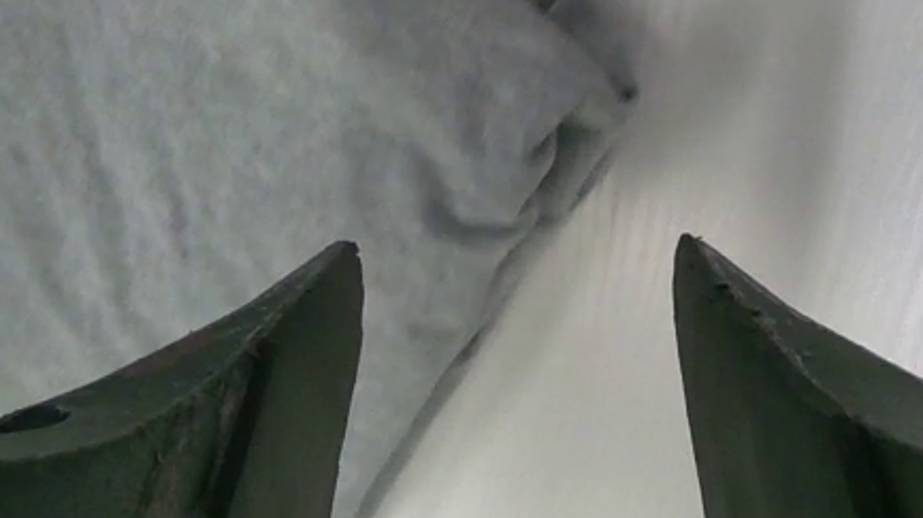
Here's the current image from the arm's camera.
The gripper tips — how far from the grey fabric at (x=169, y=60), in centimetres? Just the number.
13.9
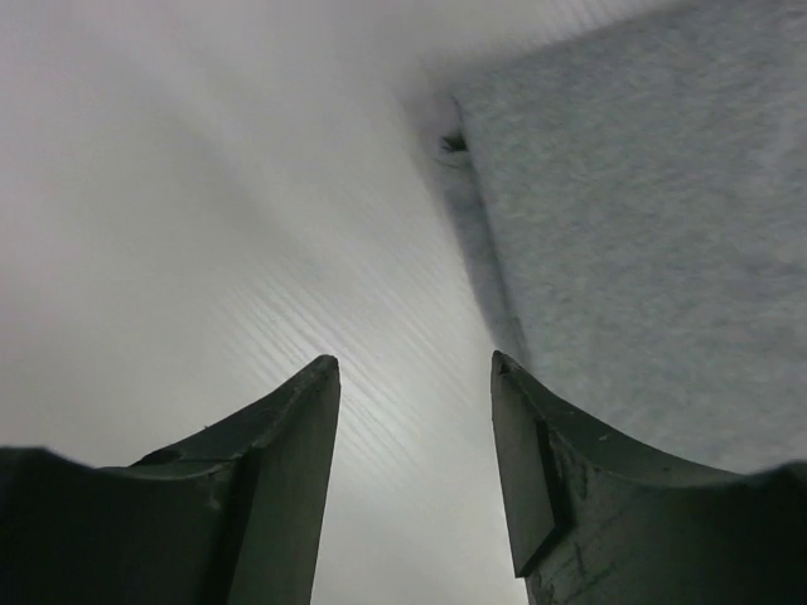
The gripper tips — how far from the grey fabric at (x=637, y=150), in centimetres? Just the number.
14.2
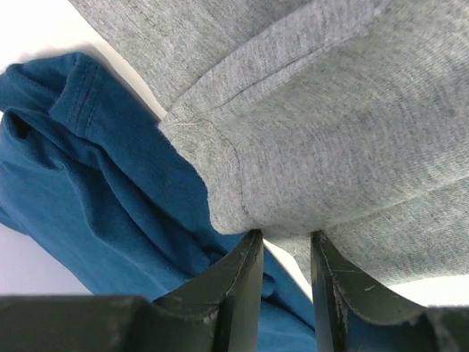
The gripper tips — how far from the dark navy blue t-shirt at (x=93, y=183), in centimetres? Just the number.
8.3
